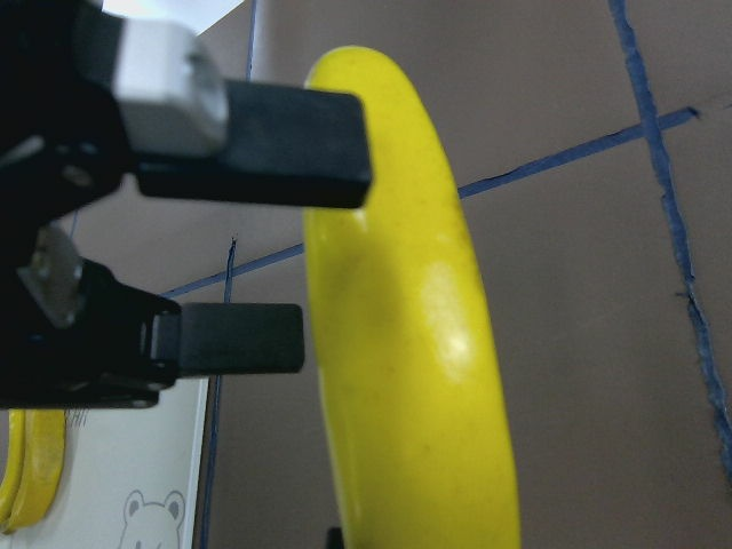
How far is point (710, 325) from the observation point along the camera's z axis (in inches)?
10.96

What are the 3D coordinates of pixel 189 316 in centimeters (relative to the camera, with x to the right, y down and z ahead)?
(-5.9, 1.5, 17.7)

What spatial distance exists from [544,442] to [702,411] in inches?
3.31

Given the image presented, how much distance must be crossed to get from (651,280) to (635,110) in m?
0.114

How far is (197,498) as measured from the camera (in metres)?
0.476

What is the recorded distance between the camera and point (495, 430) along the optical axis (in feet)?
0.364

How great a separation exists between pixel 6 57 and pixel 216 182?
3.4 centimetres

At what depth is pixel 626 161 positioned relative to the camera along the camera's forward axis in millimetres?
332

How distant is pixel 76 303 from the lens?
5.43 inches

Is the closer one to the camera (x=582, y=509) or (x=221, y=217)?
(x=582, y=509)

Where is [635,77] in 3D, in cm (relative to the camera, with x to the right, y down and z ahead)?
(17.5, -12.8, 34.4)

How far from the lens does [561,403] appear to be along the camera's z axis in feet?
1.024

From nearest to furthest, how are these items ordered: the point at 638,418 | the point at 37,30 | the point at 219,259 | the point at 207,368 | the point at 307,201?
the point at 37,30 → the point at 307,201 → the point at 207,368 → the point at 638,418 → the point at 219,259

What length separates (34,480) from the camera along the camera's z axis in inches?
23.77

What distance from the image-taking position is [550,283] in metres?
0.338

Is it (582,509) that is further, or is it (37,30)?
(582,509)

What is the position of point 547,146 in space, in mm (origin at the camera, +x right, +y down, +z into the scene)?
(125, -88, 368)

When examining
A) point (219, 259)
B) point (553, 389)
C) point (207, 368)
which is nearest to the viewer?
point (207, 368)

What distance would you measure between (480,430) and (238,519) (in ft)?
1.298

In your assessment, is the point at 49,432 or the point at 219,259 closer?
the point at 219,259

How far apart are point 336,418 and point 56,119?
0.079 metres

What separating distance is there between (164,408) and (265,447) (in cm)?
15.7

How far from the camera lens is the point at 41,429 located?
634 mm
